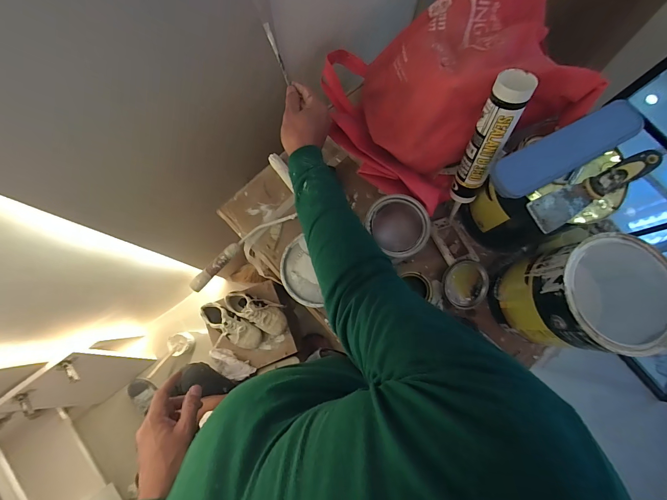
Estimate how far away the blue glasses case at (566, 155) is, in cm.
41.7
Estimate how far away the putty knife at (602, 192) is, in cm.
42.5
